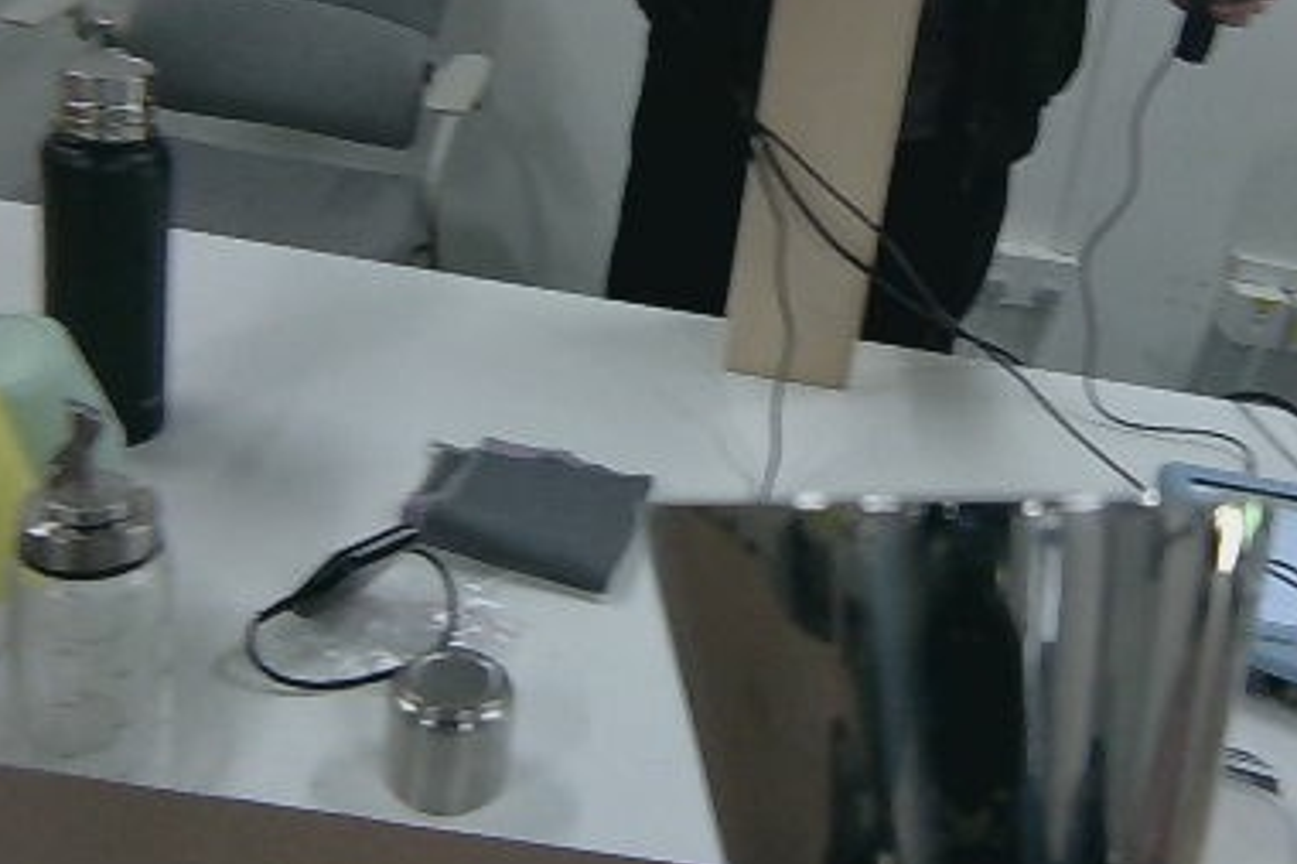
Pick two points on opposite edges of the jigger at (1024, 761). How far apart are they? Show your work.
True span ≈ 6.3 cm
Opposite edges: (704, 761), (1216, 761)
Span in pixels = 1216 - 704 = 512 px
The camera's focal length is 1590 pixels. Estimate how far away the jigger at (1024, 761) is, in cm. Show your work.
Distance = focal length · true span / span in pixels = 1590 · 6.3 / 512 = 19.6 cm
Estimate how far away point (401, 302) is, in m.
1.179
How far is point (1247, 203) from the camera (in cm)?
260.2
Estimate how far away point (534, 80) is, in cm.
242.9
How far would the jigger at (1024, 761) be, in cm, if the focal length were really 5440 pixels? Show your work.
Distance = focal length · true span / span in pixels = 5440 · 6.3 / 512 = 66.9 cm
